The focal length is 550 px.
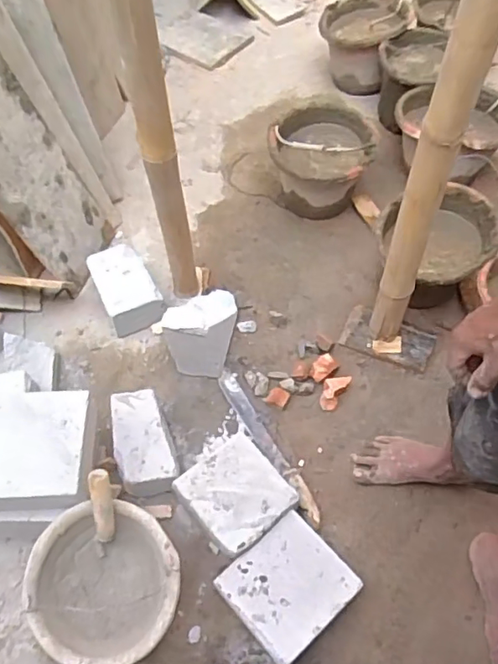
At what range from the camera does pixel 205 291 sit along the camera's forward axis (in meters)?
1.424

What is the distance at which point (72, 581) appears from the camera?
0.977m

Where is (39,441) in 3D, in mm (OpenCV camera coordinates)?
(-384, 201, 981)

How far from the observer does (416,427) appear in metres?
1.231

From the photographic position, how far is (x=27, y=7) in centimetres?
144.6

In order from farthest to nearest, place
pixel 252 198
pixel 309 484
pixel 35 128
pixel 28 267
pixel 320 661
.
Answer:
pixel 252 198, pixel 28 267, pixel 35 128, pixel 309 484, pixel 320 661

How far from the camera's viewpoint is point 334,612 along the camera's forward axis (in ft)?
3.133

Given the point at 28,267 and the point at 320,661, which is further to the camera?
the point at 28,267

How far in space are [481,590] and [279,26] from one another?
2110mm

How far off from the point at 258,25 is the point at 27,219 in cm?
147.5

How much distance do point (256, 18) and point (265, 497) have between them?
2037 mm

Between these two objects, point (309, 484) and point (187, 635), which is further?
point (309, 484)

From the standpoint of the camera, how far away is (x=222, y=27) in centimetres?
225.6

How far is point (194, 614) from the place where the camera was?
1.007 m

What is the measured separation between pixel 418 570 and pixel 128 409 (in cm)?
67.5

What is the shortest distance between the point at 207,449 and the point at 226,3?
1950 millimetres

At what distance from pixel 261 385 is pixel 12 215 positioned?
70.4 cm

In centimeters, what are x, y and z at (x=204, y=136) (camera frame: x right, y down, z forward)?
(-15.2, -66.4, 190.2)

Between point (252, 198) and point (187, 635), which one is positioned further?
point (252, 198)

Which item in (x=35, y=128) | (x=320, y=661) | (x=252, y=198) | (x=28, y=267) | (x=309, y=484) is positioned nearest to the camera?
(x=320, y=661)

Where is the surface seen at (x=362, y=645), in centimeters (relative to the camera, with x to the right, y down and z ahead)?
(20.9, 57.7, 98.7)

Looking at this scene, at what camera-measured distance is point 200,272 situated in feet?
4.809

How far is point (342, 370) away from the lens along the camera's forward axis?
1316mm
